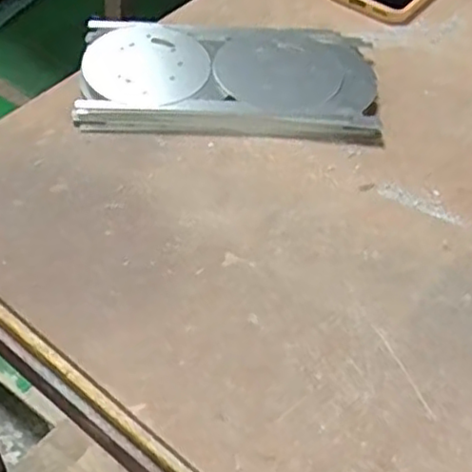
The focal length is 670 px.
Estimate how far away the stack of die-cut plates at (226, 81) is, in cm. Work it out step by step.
Edge pixels: (80, 75), (377, 89)
Actual size ≈ 22.8 cm
Size in pixels = √((377 − 80)² + (89 − 75)²) = 297 px
Depth = focal length × actual size ÷ size in pixels = 670 × 22.8 ÷ 297 = 51.4 cm
